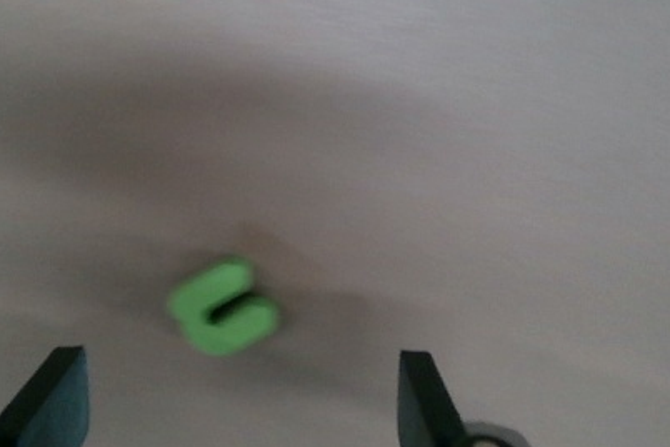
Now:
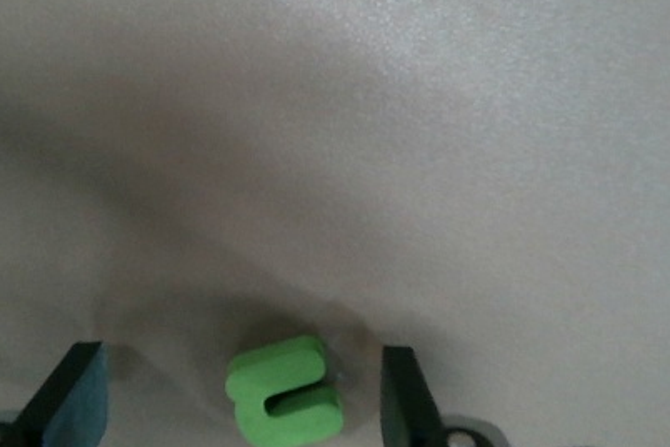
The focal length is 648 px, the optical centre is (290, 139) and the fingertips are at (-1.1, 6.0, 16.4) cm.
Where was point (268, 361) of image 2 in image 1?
[202, 280]
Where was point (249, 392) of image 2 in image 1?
[191, 309]
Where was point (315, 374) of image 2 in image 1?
[243, 284]
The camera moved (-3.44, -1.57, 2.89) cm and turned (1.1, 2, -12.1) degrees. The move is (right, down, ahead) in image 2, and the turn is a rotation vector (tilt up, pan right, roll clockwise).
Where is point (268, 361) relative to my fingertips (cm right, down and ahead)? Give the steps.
Match in image 1: (202, 280)
Lens distortion: small
Without the rotation = (202, 280) rotated by (-1.1, -2, 12.1) degrees = (149, 270)
Parallax in x = 149 − 268 = -119 px
Pixels from centre = 149 − 290 = -141 px
Depth = (focal length × move right − pixels from centre × move ahead) / parallax = (648 × (-3.44) − (-141) × 2.89) / (-119) = (-2229.12 − (-407.49)) / (-119) = -1821.63 / (-119) = 15.3 cm
Right of the camera = (x − centre x) × depth / focal length = (268 − 290) × 15.3 / 648 = -0.5 cm
Down from the camera = (y − centre y) × depth / focal length = (361 − 139) × 15.3 / 648 = 5.2 cm
From the fingertips = (right, down, depth) − fingertips = (-0.5, 5.2, 15.3) − (-1.1, 6.0, 16.4) = (0.6, -0.8, -1.1) cm
Is that point where the fingertips would close? yes
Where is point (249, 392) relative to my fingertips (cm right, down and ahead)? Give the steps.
Match in image 1: (191, 309)
Lens distortion: small
Without the rotation = (191, 309) rotated by (-1.1, -2, 12.1) degrees = (132, 296)
Parallax in x = 132 − 249 = -117 px
Pixels from centre = 132 − 290 = -158 px
Depth = (focal length × move right − pixels from centre × move ahead) / parallax = (648 × (-3.44) − (-158) × 2.89) / (-117) = (-2229.12 − (-456.62)) / (-117) = -1772.5 / (-117) = 15.1 cm
Right of the camera = (x − centre x) × depth / focal length = (249 − 290) × 15.1 / 648 = -1.0 cm
Down from the camera = (y − centre y) × depth / focal length = (392 − 139) × 15.1 / 648 = 5.9 cm
From the fingertips = (right, down, depth) − fingertips = (-1.0, 5.9, 15.1) − (-1.1, 6.0, 16.4) = (0.1, -0.1, -1.3) cm
Is that point where the fingertips would close? yes
